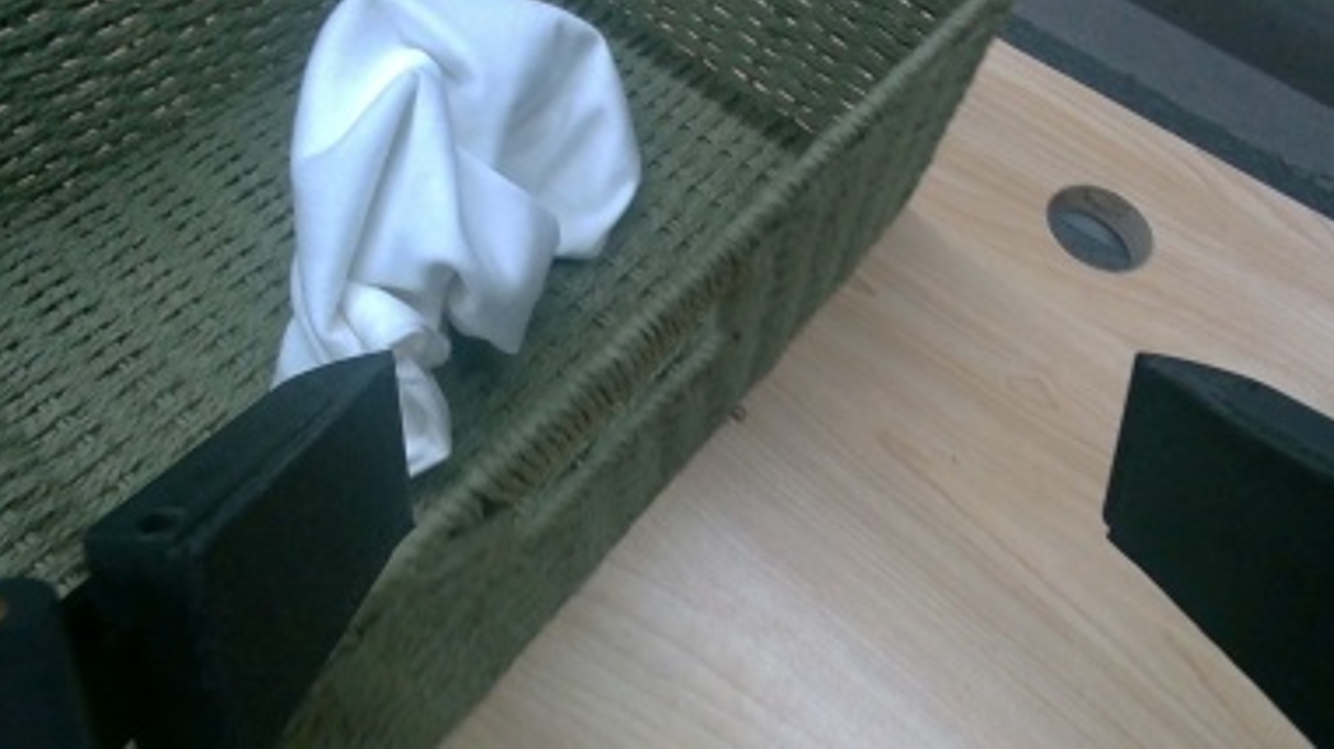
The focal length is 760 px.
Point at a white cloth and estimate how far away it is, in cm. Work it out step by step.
Position in the image: (425, 54)
Edge pixels: (299, 110), (545, 278)
Span in the image = sqrt((545 - 299)^2 + (278 - 110)^2) = 298 px
Physical span: about 8.7 cm
Distance = focal length * physical span / span in the image = 760 * 8.7 / 298 = 22.2 cm
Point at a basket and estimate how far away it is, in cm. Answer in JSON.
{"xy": [134, 15], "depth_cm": 27.8}
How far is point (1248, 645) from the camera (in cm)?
7.3
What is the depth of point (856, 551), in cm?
26.4
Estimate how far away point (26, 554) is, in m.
0.23
